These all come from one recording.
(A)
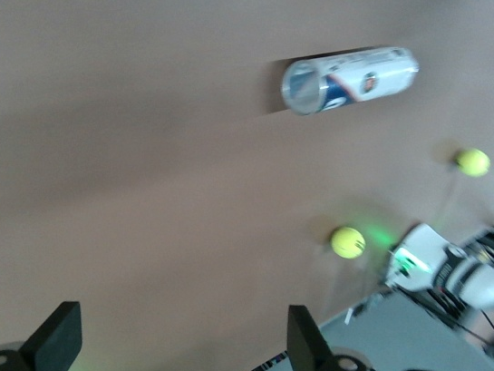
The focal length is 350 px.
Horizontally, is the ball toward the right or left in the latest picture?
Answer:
right
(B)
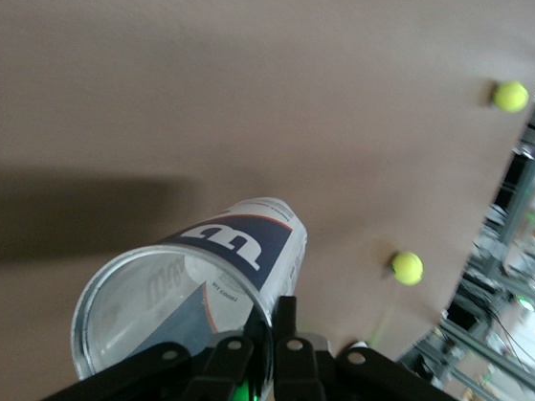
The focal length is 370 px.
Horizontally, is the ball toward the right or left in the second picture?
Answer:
right
